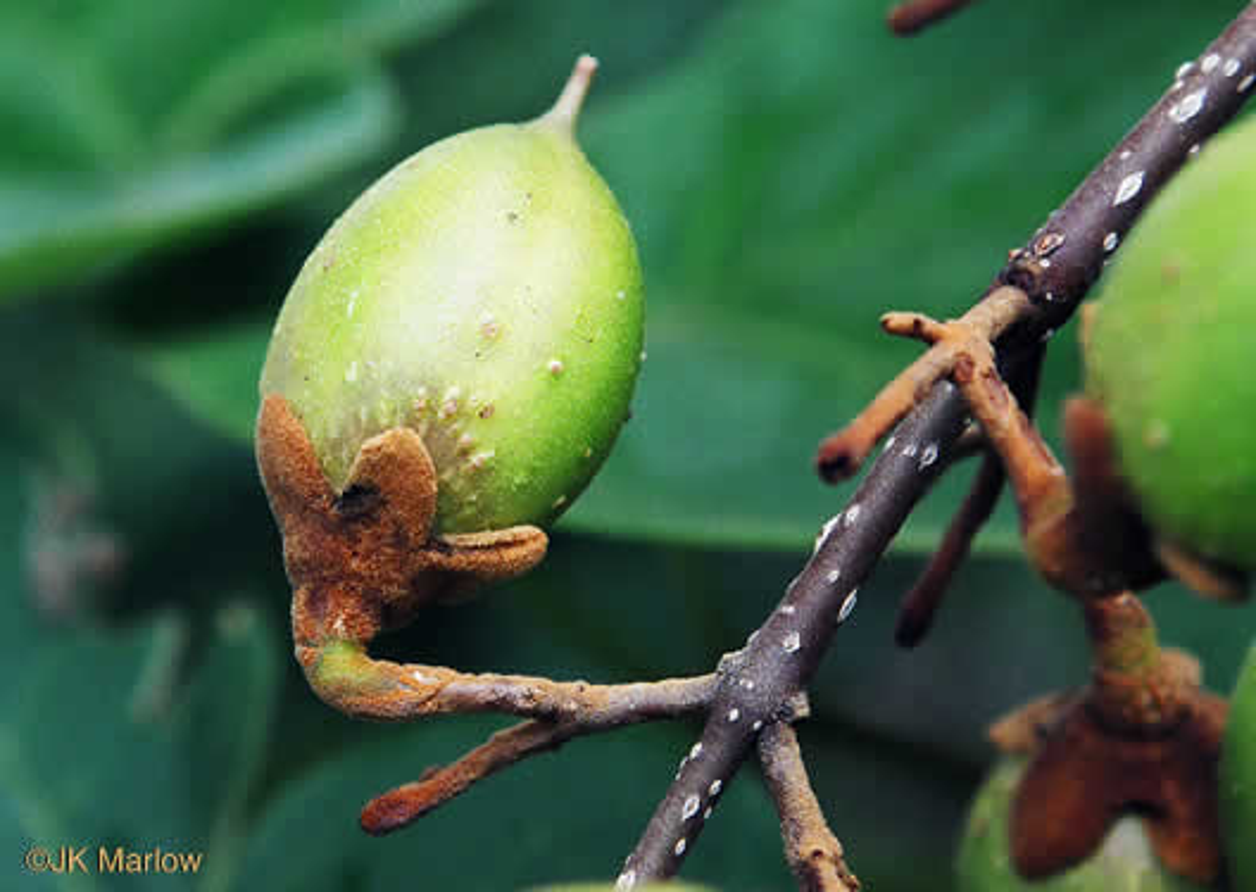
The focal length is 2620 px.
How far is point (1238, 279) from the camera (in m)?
0.161
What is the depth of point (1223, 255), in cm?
16.2
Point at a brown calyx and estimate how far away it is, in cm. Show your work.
Location: (372, 534)
Edges: (258, 465), (519, 574)
Size in pixels = √((519 − 258)² + (574 − 465)²) = 283 px
Actual size ≈ 2.1 cm
Depth = focal length × actual size / size in pixels = 2620 × 2.1 / 283 = 19.4 cm
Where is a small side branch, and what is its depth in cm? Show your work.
Location: (534, 745)
Edges: (362, 817), (714, 676)
Size in pixels = √((714 − 362)² + (817 − 676)²) = 379 px
Actual size ≈ 2.8 cm
Depth = focal length × actual size / size in pixels = 2620 × 2.8 / 379 = 19.4 cm
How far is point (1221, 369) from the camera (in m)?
0.162
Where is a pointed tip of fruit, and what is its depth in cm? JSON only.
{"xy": [572, 96], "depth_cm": 20.9}
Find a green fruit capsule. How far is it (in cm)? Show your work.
Location: (472, 319)
Edges: (438, 529), (586, 58)
Size in pixels = √((586 − 438)² + (529 − 58)²) = 494 px
Actual size ≈ 3.6 cm
Depth = focal length × actual size / size in pixels = 2620 × 3.6 / 494 = 19.1 cm
